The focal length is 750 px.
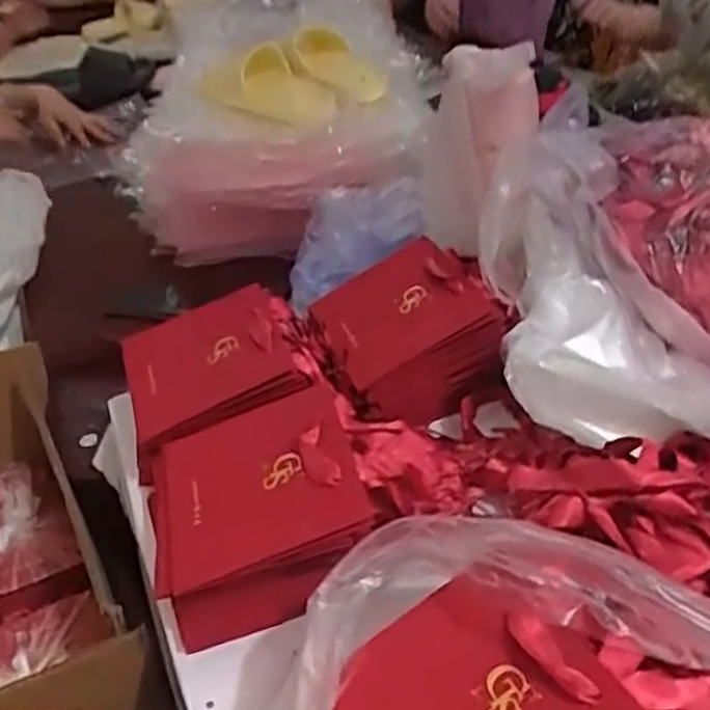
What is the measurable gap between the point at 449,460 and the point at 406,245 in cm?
24.4

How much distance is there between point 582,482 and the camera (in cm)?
55.4

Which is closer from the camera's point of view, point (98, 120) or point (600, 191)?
point (600, 191)

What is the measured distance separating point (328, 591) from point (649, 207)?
42.1 cm

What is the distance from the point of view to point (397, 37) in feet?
3.92

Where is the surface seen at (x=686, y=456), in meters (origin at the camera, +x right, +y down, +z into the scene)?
(0.265, 0.081, 0.603)

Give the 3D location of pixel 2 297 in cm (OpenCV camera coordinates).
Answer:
(-48.7, -8.0, 104.1)

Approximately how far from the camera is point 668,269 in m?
0.61

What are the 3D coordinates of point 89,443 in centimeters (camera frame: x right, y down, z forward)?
(-28.1, 9.4, 79.9)

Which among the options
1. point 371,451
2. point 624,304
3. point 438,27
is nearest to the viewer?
point 371,451

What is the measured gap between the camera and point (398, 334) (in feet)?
2.24

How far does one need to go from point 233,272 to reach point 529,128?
0.49 meters

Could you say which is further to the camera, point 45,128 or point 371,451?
point 45,128

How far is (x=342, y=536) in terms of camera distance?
0.49m

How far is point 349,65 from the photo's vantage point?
1.03 metres

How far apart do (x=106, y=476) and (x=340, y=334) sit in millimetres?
297

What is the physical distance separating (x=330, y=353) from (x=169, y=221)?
0.52 metres

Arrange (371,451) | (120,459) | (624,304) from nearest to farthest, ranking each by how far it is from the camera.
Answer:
(371,451) → (624,304) → (120,459)

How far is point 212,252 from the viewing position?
1107mm

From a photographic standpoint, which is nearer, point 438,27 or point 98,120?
point 98,120

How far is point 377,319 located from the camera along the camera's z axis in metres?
0.71

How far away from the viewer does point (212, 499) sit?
554mm

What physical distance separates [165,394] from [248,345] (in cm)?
8.4
